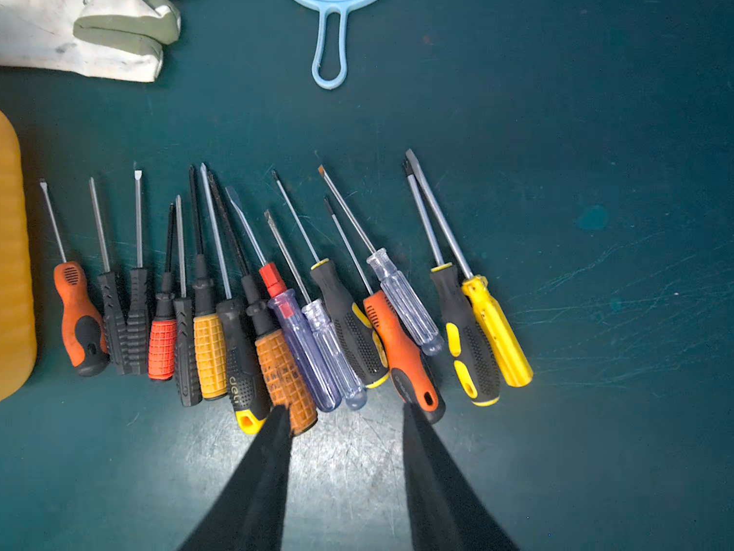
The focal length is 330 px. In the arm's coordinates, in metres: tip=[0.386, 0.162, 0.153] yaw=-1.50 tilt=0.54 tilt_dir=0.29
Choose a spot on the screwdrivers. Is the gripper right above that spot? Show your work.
Screwdrivers: pixel (210, 347)
Where the gripper would land: (361, 349)
Error right in the picture ≈ -0.108 m
Error up in the picture ≈ -0.003 m
Picture right, in the arm's axes = (cos(yaw), sin(yaw)) = (cos(-1.50), sin(-1.50)) = (0.071, -0.997)
Picture up, in the arm's axes = (-sin(yaw), cos(yaw)) = (0.997, 0.071)
Move = error right × picture right + error up × picture up = -0.108 × (0.071, -0.997) + (-0.003) × (0.997, 0.071) = (-0.011, 0.107) m
Target = tip + move = (0.386, 0.162) + (-0.011, 0.107) = (0.375, 0.269) m
Distance to move = √((-0.011)² + 0.107²) = 0.108 m
Lined up (within 0.02 m)? 0.108 ≥ 0.02, so no
